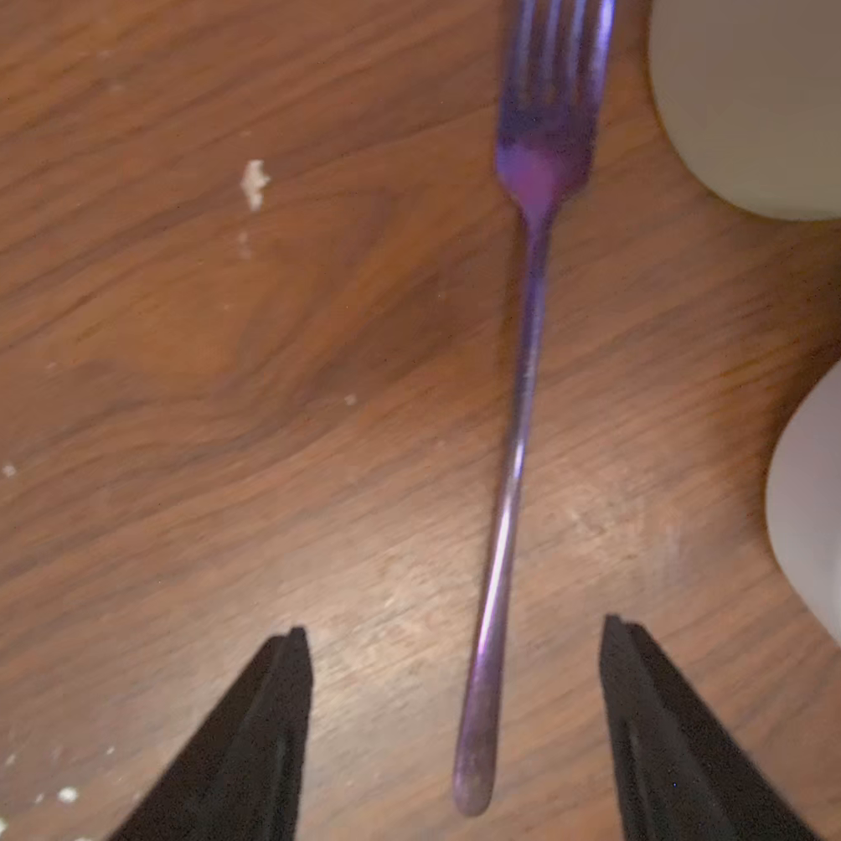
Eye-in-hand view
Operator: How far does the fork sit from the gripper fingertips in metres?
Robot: approximately 0.121m
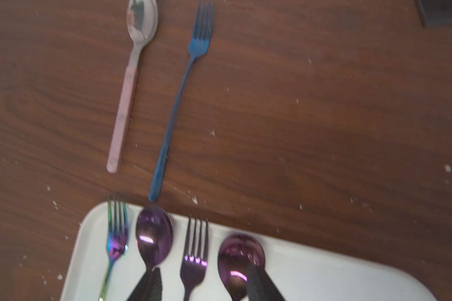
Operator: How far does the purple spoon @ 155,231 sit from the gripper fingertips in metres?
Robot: approximately 0.116m
